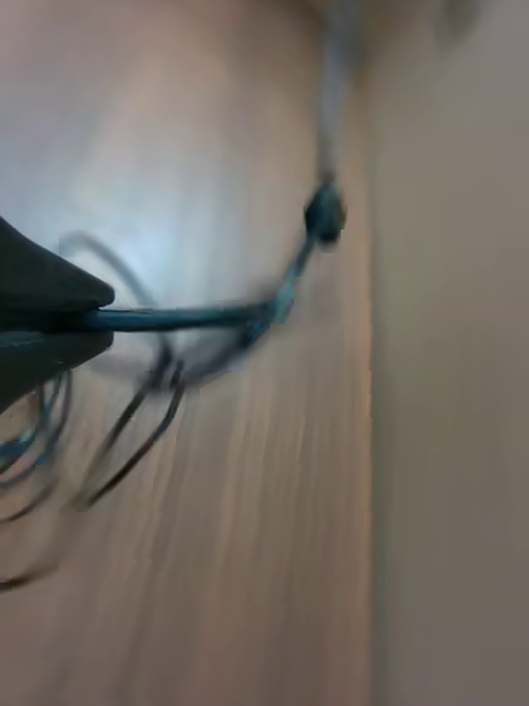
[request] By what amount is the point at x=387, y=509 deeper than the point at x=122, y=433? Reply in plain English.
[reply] The point at x=387, y=509 is farther from the camera than the point at x=122, y=433 by 0.124 meters.
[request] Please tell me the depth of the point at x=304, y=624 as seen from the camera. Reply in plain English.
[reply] The range from the camera to the point at x=304, y=624 is 0.425 meters.
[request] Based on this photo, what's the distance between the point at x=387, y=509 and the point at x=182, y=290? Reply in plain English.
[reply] Taking depth into account, the point at x=387, y=509 and the point at x=182, y=290 are 0.313 meters apart.
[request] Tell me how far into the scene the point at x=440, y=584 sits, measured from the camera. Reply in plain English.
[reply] In this image, the depth of the point at x=440, y=584 is roughly 0.441 meters.
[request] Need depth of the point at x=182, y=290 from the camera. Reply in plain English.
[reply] The point at x=182, y=290 is at a depth of 0.470 meters.
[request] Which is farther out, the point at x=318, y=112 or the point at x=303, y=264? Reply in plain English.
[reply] Of the point at x=318, y=112 and the point at x=303, y=264, the camera is farther from the point at x=318, y=112.
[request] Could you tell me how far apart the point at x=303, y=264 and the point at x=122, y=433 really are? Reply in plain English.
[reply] The 3D distance between the point at x=303, y=264 and the point at x=122, y=433 comes to 0.304 meters.
